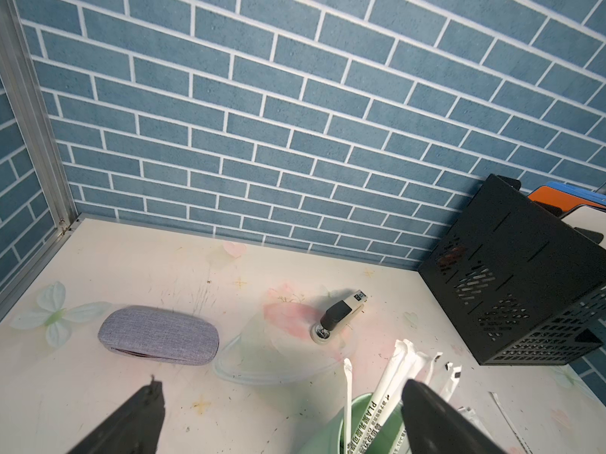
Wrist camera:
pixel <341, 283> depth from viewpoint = 58.2 cm
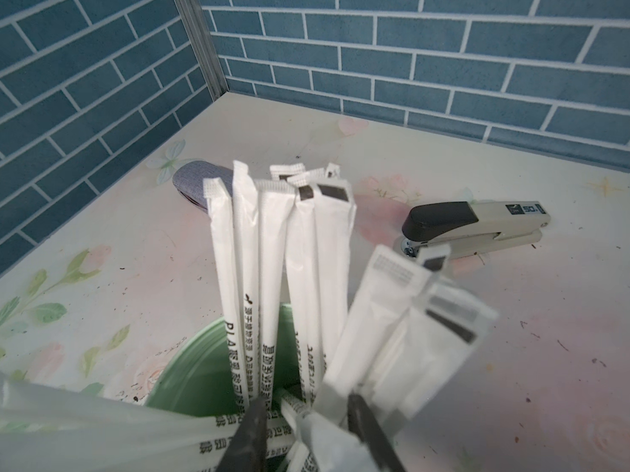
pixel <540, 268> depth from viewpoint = 30.8 cm
